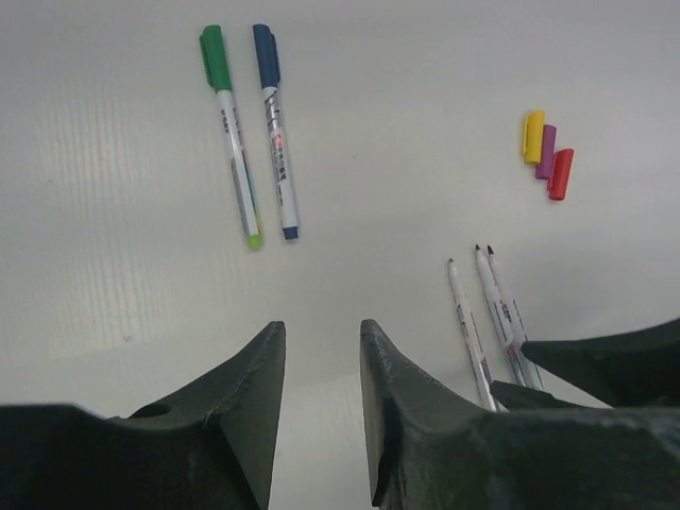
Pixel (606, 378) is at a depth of 21.5 cm.
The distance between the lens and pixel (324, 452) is 27.5 cm.
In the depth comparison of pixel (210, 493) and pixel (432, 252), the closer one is pixel (210, 493).
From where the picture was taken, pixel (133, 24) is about 25.4 cm away.
